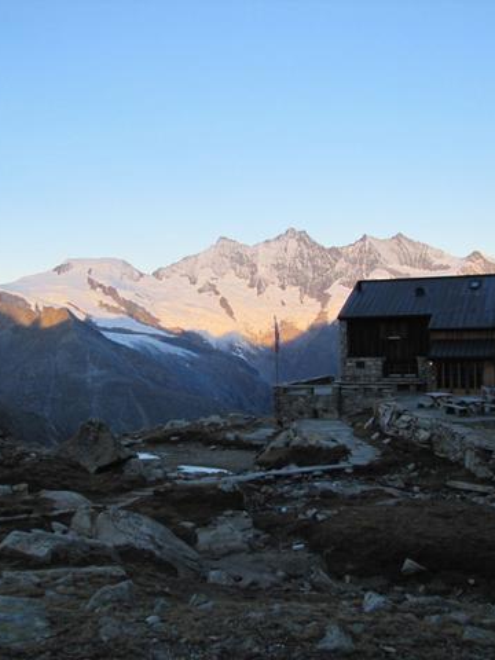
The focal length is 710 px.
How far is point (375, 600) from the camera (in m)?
8.92
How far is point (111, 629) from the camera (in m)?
7.45
